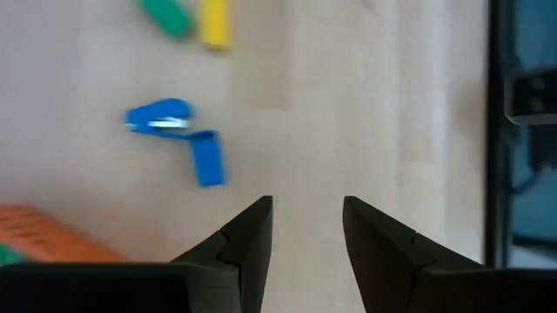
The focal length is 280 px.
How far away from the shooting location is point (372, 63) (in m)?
0.232

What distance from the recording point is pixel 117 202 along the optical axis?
0.189 meters

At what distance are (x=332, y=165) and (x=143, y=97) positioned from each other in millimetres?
147

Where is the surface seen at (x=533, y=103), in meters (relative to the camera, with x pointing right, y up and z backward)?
(0.219, 0.049, -0.241)

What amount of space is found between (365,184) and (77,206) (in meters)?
0.211

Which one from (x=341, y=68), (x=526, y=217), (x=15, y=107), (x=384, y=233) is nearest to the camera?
(x=384, y=233)

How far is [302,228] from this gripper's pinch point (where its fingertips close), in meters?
0.122

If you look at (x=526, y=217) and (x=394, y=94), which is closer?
(x=394, y=94)

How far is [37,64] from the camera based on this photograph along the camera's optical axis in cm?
17.6

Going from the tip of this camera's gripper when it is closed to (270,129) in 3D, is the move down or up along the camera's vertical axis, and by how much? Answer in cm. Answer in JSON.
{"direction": "up", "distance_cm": 4.2}

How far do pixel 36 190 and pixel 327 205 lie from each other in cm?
20.1

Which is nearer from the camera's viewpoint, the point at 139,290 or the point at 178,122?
the point at 139,290

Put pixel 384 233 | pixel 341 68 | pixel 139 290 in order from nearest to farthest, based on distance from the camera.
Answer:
pixel 139 290
pixel 384 233
pixel 341 68

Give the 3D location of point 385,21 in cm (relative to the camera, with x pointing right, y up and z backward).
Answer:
(8.8, 11.6, -23.4)

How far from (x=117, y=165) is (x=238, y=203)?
3.39 inches

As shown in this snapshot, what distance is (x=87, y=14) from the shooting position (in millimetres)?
181

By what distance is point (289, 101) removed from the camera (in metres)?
0.216

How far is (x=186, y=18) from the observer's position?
18.4 centimetres

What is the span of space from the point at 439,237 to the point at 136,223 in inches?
10.08

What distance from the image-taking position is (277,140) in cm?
21.5

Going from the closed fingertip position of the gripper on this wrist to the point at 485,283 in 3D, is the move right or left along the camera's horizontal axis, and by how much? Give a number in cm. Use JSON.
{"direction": "right", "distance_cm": 2.0}

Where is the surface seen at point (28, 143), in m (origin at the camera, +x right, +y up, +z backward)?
(-0.159, 0.010, -0.176)

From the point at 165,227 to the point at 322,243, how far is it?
121 millimetres

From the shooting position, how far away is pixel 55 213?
18.0 cm

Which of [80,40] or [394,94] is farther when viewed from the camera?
[394,94]

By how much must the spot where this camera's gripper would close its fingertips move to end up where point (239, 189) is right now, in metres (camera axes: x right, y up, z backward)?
(-0.041, -0.003, -0.100)

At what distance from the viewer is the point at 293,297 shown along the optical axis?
0.226 meters
